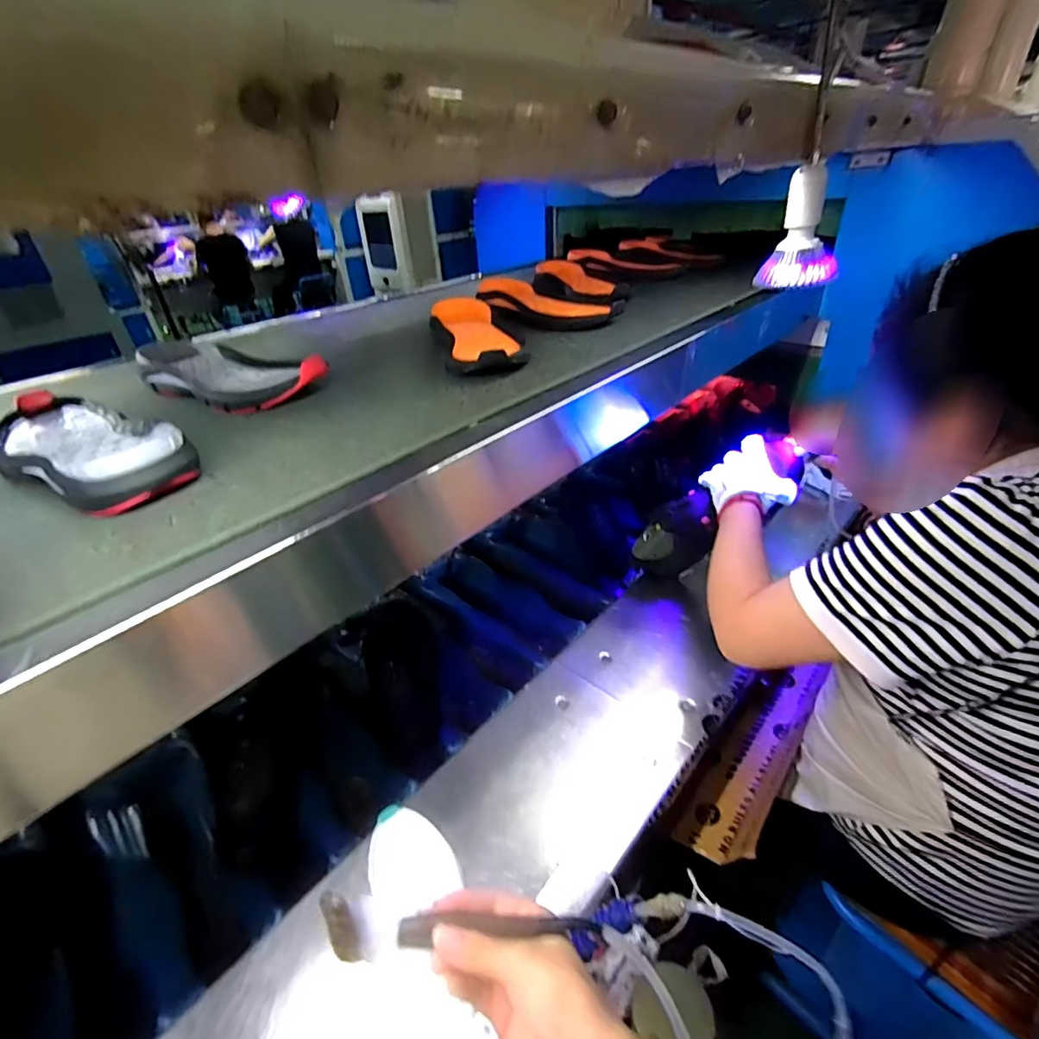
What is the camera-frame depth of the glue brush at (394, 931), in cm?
32.9
